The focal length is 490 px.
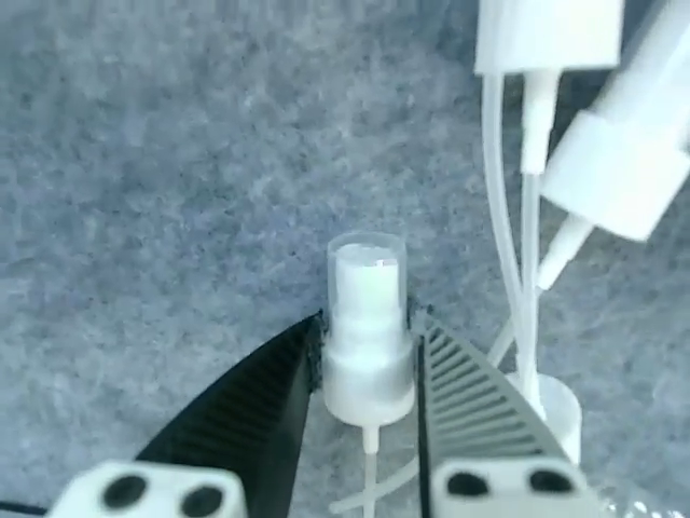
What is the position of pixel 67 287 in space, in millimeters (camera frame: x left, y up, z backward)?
(70, -7, -124)

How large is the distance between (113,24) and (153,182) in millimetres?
32

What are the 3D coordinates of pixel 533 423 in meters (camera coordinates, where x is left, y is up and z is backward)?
(-0.034, -0.030, -0.089)

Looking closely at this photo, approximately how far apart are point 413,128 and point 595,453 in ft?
0.35

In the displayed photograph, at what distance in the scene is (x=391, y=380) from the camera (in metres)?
0.12

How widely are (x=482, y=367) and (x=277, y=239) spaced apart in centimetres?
5.4

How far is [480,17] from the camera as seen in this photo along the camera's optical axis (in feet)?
0.28

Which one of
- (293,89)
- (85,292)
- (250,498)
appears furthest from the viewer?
(85,292)

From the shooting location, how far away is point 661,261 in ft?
0.37

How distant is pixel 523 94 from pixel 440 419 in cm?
6.5

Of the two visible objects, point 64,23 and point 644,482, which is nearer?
point 64,23

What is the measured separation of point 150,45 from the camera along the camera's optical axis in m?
0.10

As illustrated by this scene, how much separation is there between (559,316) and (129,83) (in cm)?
11.1

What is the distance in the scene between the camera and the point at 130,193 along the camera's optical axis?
112 mm

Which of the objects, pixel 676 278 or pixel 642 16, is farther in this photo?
pixel 676 278

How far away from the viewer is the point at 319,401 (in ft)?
0.44

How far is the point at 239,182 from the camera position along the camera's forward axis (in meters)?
0.11

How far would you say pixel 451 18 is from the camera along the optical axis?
3.65 inches

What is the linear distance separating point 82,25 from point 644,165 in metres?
0.11

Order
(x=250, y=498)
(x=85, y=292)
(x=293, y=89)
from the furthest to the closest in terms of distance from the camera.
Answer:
(x=85, y=292)
(x=293, y=89)
(x=250, y=498)

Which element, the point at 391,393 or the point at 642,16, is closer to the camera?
the point at 642,16

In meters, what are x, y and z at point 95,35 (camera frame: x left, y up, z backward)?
(0.050, 0.045, -0.097)

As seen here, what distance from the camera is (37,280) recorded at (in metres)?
0.12
